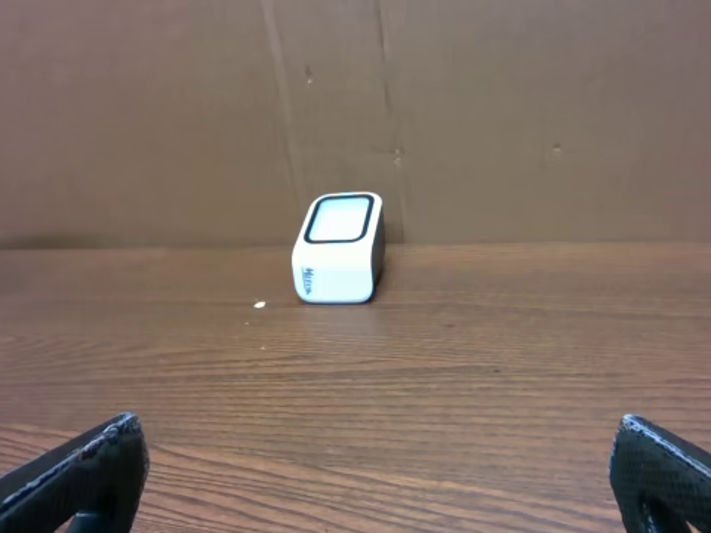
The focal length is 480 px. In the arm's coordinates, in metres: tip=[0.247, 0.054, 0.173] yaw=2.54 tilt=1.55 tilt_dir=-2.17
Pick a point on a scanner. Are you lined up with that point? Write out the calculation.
Scanner: pixel (338, 247)
Spot straight below the gripper: below the picture
Offset right in the picture ≈ -0.058 m
Offset up in the picture ≈ 0.401 m
Picture right, in the arm's axes = (cos(yaw), sin(yaw)) = (cos(2.54), sin(2.54)) = (-0.824, 0.566)
Picture up, in the arm's axes = (-sin(yaw), cos(yaw)) = (-0.566, -0.824)
Move = offset right * picture right + offset up * picture up = -0.058 * (-0.824, 0.566) + 0.401 * (-0.566, -0.824) = (-0.179, -0.363) m
Target = tip + move = (0.247, 0.054) + (-0.179, -0.363) = (0.068, -0.309) m
Distance to move = sqrt((-0.179)^2 + (-0.363)^2) = 0.405 m
Lined up (within 0.02 m)? 0.405 >= 0.02, so no
